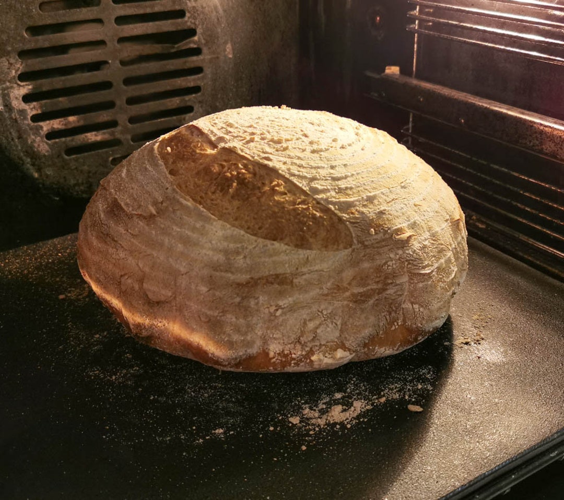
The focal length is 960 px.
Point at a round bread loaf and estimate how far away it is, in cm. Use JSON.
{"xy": [275, 241], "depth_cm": 58.2}
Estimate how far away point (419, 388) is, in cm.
59.0
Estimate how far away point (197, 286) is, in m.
0.588
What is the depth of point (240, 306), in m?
0.582
